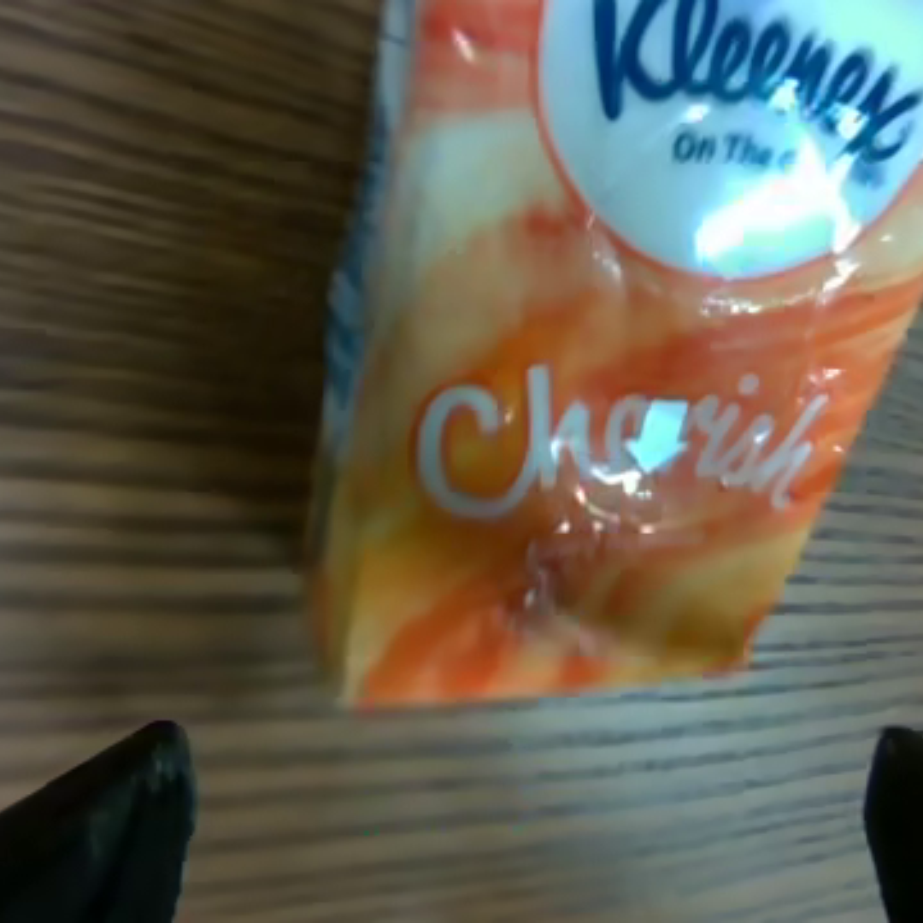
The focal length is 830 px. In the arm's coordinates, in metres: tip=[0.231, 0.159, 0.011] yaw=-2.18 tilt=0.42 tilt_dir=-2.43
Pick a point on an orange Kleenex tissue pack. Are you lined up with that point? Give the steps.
Orange Kleenex tissue pack: pixel (673, 170)
Going straight down, the gripper lands at: (460, 631)
Offset right in the image ≈ 0.011 m
Offset up in the image ≈ 0.064 m
Image right, in the arm's axes = (cos(yaw), sin(yaw)) = (cos(-2.18), sin(-2.18)) = (-0.572, -0.820)
Image up, in the arm's axes = (-sin(yaw), cos(yaw)) = (0.820, -0.572)
Move = offset right × image right + offset up × image up = 0.011 × (-0.572, -0.820) + 0.064 × (0.820, -0.572) = (0.046, -0.046) m
New position = tip + move = (0.231, 0.159) + (0.046, -0.046) = (0.277, 0.113) m
Distance to move = √(0.046² + (-0.046)²) = 0.065 m
Lined up (within 0.02 m)? 0.065 ≥ 0.02, so no
